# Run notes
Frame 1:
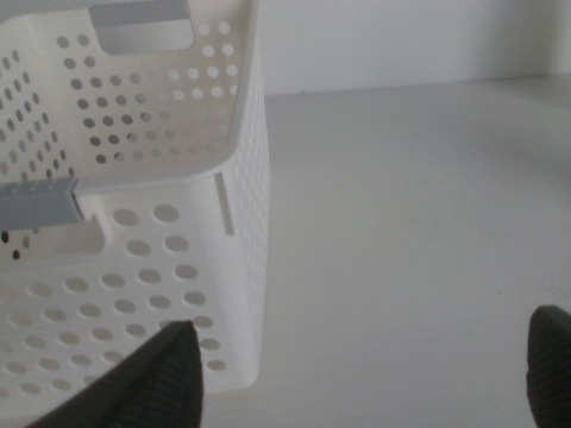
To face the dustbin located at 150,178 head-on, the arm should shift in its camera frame up.
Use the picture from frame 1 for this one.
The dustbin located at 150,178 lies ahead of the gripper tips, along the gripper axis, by 3 in.
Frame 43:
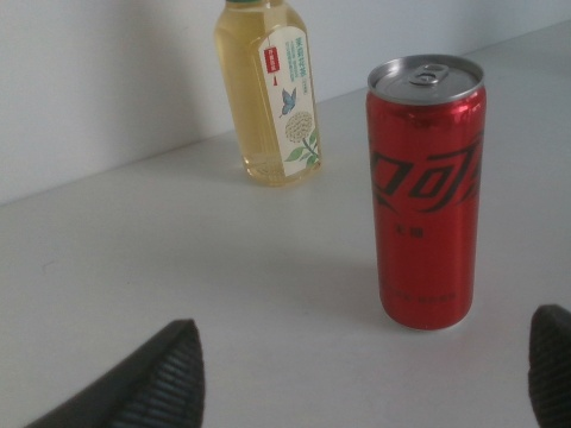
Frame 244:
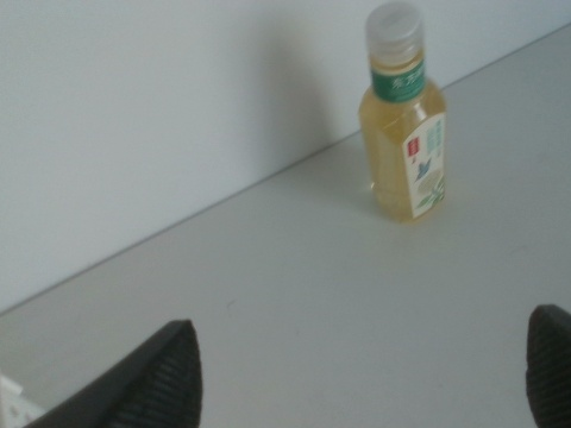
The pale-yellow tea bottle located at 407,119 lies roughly 12 in from the fingertips.
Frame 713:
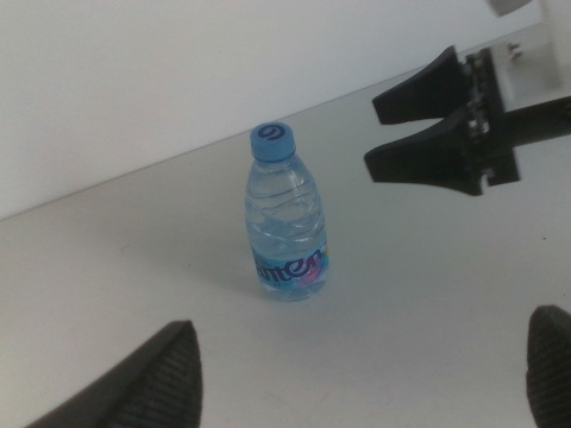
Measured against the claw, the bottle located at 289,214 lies left.
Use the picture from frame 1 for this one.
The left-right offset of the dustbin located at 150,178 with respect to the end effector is 3 in left.
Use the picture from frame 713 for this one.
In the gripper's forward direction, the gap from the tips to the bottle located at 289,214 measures 11 in.
